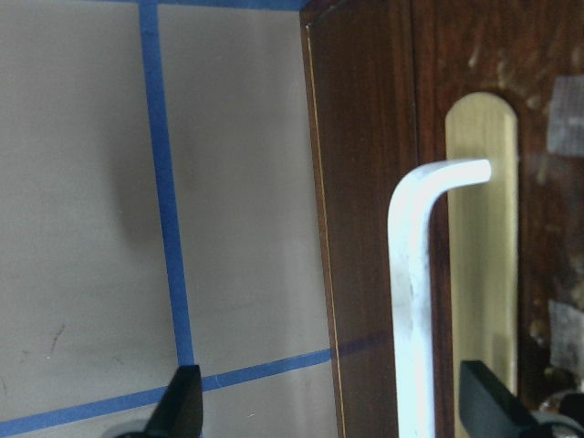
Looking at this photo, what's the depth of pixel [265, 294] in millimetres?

Roughly 286 millimetres.

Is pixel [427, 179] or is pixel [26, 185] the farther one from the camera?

Pixel [26, 185] is the more distant one.

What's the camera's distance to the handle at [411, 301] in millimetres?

Close to 134 millimetres.

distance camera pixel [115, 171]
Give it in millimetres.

Pixel [115, 171] sits about 242 millimetres away.

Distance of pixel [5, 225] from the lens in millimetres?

It's 228 millimetres away.

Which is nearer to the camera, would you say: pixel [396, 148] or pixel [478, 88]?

Pixel [478, 88].

